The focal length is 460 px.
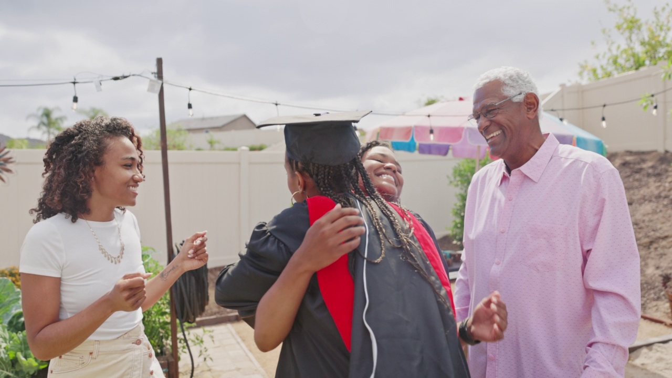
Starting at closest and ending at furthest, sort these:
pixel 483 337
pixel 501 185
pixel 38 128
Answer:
pixel 483 337
pixel 501 185
pixel 38 128

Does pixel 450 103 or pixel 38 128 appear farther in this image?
pixel 38 128

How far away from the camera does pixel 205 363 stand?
16.5 feet

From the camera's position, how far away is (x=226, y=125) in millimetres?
44500

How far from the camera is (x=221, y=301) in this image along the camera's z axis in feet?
4.44

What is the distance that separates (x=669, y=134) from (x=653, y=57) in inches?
200

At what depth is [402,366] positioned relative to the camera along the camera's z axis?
117 cm

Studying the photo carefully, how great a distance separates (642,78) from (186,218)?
1094 cm

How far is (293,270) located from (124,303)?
827 mm

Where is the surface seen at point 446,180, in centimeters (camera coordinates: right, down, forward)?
(291, -21, 1212)

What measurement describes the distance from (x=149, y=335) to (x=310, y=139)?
361cm

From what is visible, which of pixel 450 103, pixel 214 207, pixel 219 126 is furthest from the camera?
pixel 219 126

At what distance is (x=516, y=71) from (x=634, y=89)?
454 inches

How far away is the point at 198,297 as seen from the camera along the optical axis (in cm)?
376

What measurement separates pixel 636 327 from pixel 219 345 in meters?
4.93

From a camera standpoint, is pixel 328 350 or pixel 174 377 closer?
pixel 328 350

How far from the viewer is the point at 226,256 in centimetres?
916

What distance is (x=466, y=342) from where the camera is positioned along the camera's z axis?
1543 millimetres

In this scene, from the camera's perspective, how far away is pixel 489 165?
2244mm

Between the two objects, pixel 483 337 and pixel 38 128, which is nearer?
pixel 483 337

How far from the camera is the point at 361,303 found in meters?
1.20

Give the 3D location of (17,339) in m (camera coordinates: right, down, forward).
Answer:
(-2.31, 1.09, 3.34)

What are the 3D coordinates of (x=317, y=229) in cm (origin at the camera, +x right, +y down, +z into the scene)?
(-5, 11, 121)
